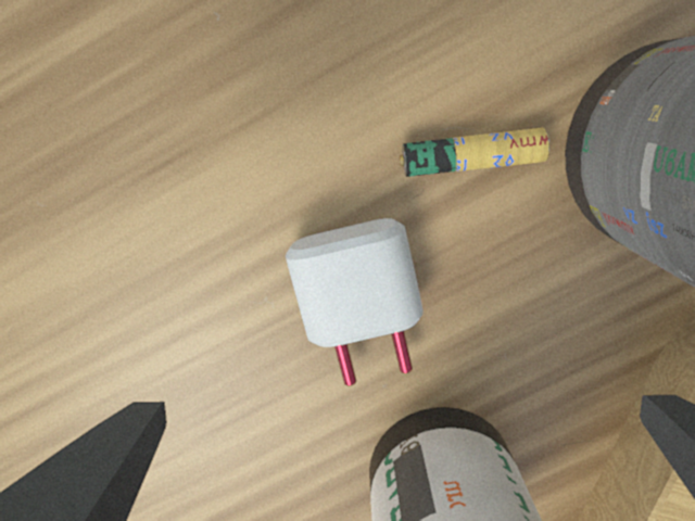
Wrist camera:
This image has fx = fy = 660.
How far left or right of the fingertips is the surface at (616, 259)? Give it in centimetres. right by 7.8 centimetres
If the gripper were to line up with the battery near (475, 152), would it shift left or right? right
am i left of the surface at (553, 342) yes
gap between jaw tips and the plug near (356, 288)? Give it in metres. 0.064 metres
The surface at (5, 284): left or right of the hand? left
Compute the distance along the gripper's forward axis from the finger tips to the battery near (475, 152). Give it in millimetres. 77 millimetres
